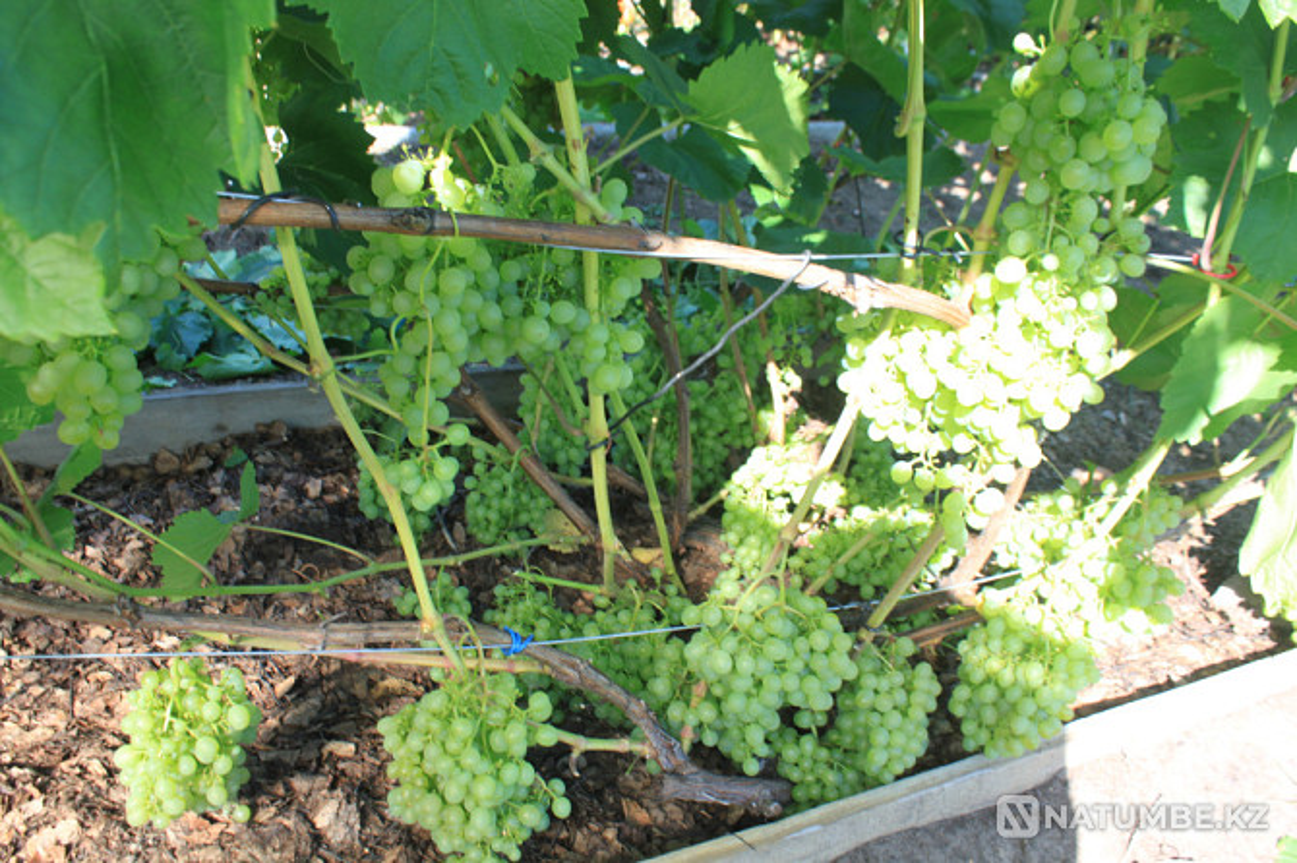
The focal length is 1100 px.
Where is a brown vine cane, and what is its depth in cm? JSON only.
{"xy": [597, 242], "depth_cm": 96.1}
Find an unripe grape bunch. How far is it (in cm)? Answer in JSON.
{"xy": [1021, 289], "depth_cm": 102.6}
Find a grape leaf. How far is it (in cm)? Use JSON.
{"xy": [755, 109], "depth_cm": 109.2}
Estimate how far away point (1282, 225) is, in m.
1.132
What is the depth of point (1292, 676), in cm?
162.7
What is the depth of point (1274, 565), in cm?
108.3
